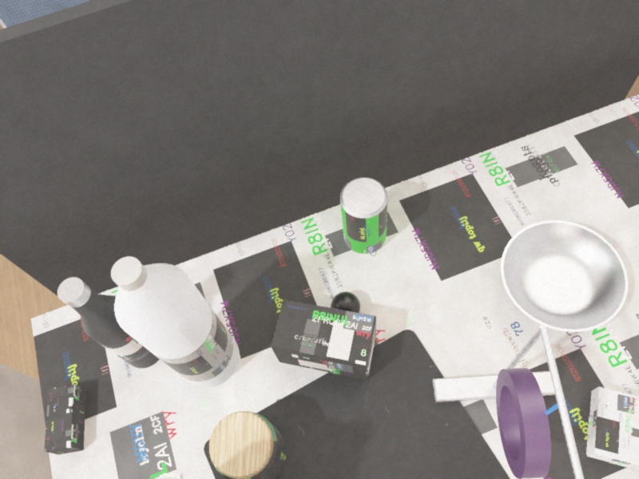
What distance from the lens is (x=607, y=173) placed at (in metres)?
0.903

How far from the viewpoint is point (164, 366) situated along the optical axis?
0.821m

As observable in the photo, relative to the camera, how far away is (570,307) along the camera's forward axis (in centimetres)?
80.5

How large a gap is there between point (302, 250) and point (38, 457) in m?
0.602

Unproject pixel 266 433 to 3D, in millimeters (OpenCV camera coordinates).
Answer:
(-62, 228, 665)

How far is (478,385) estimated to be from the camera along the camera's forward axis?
756 millimetres

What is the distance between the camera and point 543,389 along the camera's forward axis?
74.7 cm

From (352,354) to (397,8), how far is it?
1.499ft

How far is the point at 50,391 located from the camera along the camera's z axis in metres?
0.777

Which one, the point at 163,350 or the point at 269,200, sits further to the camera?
the point at 269,200

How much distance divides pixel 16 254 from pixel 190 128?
0.359 m

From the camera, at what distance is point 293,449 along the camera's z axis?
75.1 cm

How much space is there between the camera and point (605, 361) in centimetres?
77.1

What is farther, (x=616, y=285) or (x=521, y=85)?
(x=521, y=85)

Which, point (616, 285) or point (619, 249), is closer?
point (616, 285)

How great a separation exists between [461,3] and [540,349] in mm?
491

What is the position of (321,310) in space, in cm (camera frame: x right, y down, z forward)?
(0.3, 9.5, 75.1)
